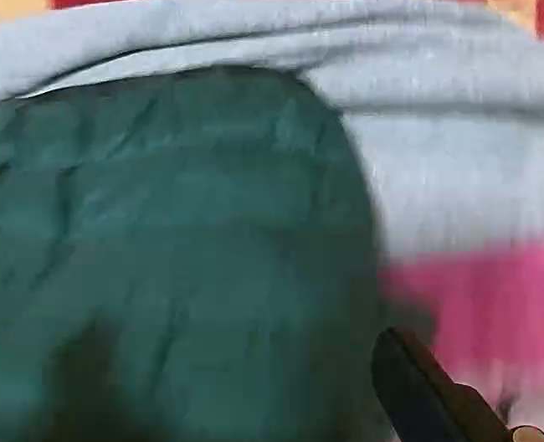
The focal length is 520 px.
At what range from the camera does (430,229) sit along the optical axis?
0.808 ft

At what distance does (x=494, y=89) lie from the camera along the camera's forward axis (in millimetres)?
260

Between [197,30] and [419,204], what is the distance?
17.4 cm

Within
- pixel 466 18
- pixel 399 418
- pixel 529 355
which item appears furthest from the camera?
pixel 466 18

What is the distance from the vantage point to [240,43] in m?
0.310

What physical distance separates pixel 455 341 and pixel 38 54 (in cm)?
31.5

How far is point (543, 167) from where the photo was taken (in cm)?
24.3

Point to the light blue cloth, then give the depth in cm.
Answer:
(454,115), 27.8 cm

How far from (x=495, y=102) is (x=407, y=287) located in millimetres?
113

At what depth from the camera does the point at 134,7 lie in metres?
0.316

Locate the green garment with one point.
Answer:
(12, 230)

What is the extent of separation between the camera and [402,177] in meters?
0.270

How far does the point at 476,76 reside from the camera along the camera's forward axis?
0.264 meters

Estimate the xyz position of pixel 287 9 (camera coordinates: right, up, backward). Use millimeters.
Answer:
(13, 131, -306)

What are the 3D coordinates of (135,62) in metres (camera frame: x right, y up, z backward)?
(-0.087, 0.104, -0.318)

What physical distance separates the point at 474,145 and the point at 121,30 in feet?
0.759

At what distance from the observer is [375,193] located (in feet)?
0.874

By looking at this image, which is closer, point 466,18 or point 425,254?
point 425,254

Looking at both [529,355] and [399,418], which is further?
[529,355]
